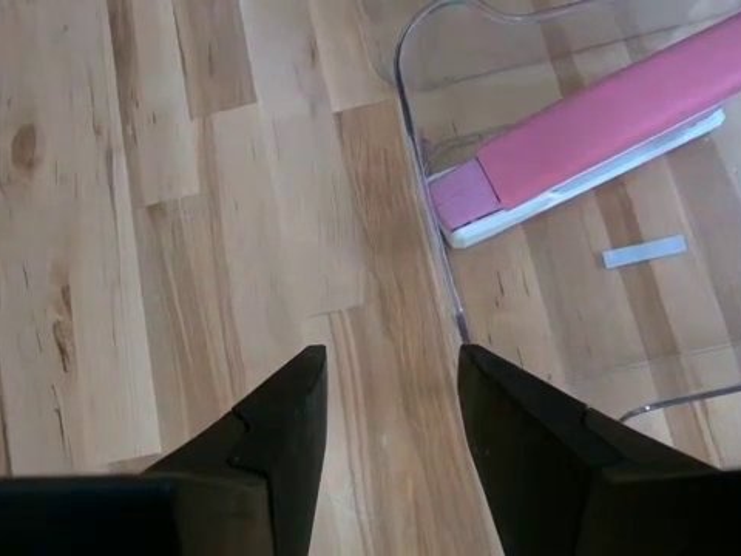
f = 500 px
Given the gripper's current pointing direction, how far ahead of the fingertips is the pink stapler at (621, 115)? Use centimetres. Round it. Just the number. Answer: 13
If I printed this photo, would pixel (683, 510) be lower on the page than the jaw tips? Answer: yes
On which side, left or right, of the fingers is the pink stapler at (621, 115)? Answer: right
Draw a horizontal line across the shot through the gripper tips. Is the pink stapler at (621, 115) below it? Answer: no
